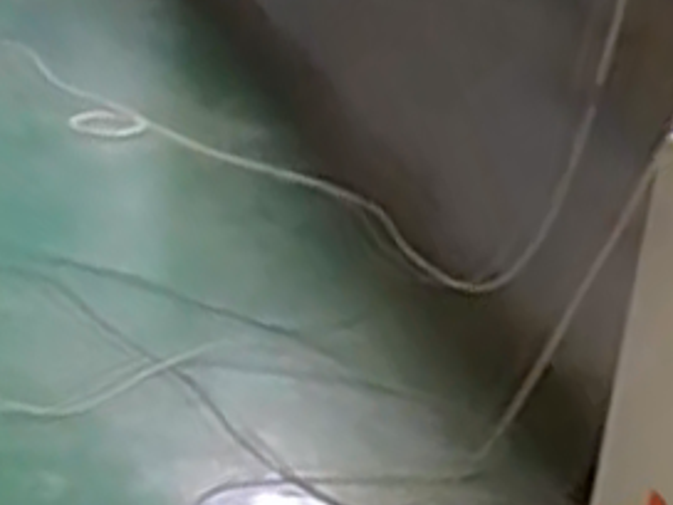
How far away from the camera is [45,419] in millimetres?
2925

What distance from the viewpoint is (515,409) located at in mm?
2676

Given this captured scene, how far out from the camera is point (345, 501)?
281.6cm

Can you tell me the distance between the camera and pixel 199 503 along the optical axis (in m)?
2.733

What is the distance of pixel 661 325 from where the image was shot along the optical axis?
818 mm

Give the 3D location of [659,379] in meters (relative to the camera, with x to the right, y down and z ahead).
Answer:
(0.173, 0.069, 0.822)

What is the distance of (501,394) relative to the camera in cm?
273.3

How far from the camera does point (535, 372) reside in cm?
262.2

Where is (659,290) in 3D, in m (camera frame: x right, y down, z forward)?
(0.172, 0.021, 0.817)

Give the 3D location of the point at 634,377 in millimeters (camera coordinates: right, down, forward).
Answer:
(166, 70, 851)

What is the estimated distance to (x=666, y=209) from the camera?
80.6cm

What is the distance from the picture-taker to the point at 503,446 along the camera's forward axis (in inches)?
106.63
